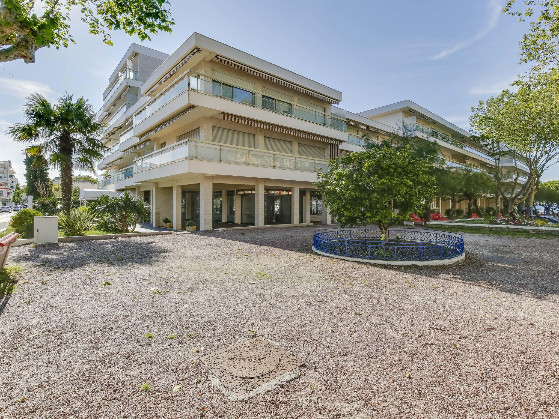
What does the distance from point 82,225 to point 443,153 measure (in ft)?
145

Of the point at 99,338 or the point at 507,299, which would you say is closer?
the point at 99,338

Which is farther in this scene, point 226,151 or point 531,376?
point 226,151

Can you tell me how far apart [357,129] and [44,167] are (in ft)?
92.1

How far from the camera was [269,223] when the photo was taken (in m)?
21.3

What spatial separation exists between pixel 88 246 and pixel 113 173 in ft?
113

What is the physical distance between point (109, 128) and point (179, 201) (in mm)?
27889

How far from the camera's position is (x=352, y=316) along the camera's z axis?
451cm

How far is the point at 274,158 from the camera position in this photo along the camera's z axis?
18625 mm

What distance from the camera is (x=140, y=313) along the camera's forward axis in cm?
454

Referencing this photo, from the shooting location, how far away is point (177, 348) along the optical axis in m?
3.46

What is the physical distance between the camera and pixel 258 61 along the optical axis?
1872cm

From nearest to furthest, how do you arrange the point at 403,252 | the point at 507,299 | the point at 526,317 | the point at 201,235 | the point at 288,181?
the point at 526,317, the point at 507,299, the point at 403,252, the point at 201,235, the point at 288,181

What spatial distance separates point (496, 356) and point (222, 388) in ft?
10.5

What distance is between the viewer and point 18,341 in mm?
3600

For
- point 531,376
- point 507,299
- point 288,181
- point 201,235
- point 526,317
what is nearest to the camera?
point 531,376

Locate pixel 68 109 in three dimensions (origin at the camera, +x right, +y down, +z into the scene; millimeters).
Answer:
(-11762, -5581, 15453)

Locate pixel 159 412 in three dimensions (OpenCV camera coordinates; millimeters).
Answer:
(-1033, 1753, 2393)

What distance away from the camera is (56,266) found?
773cm

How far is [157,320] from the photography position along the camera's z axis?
14.1 ft

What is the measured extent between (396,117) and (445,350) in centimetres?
3696

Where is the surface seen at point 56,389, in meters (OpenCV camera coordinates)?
(-2.15, 1.74, 2.68)

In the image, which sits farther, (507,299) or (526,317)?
(507,299)
